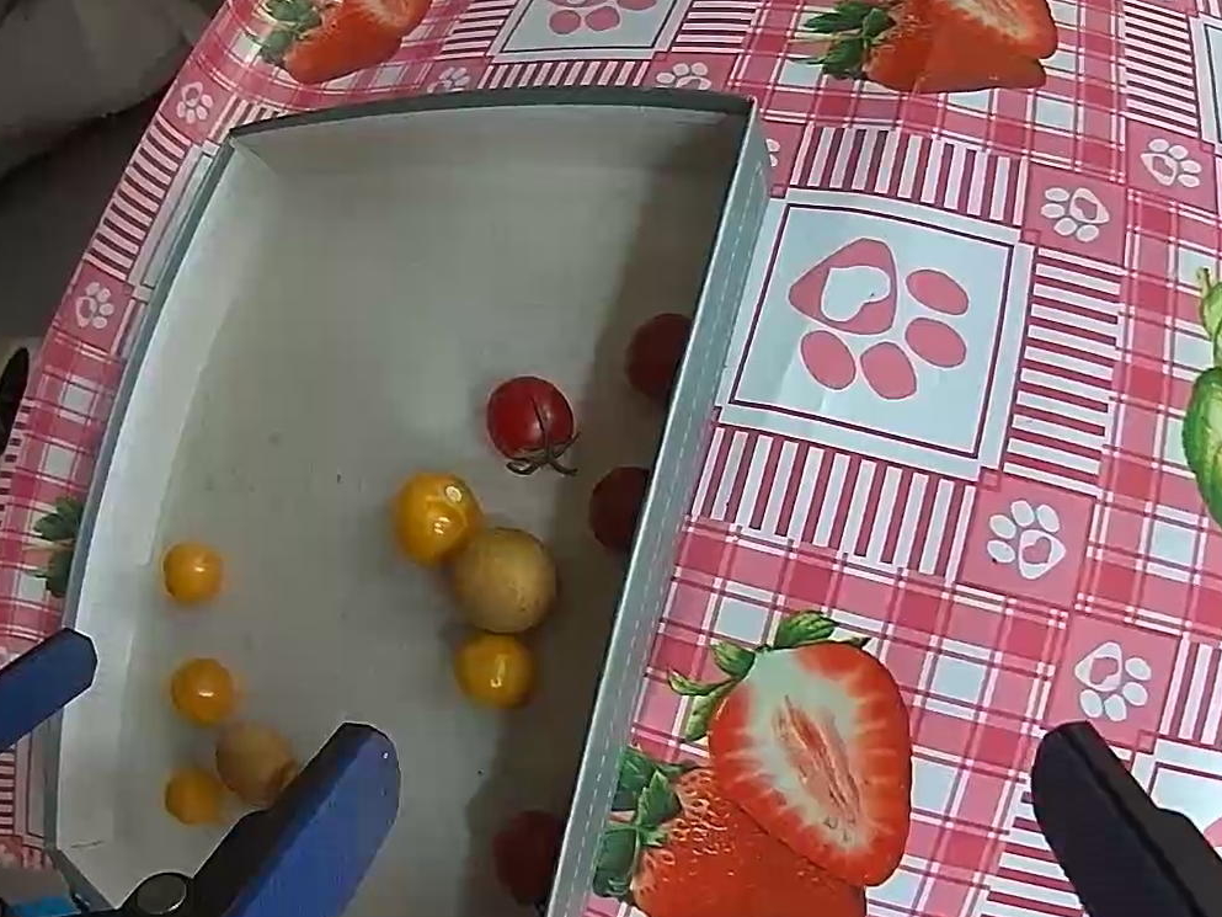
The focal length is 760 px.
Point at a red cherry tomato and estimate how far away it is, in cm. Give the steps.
Position in the image: (529, 416)
Opposite edges: (529, 375), (531, 471)
Size in the image = √((531 − 529)² + (471 − 375)²) = 96 px
Physical size ≈ 2.4 cm
Depth = focal length × physical size ÷ size in the image = 760 × 2.4 ÷ 96 = 19.0 cm
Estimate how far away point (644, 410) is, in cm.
19.4
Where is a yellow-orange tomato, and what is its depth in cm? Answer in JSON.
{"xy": [433, 511], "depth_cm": 18.0}
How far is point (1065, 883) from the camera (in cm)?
15.0
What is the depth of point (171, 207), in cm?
23.3
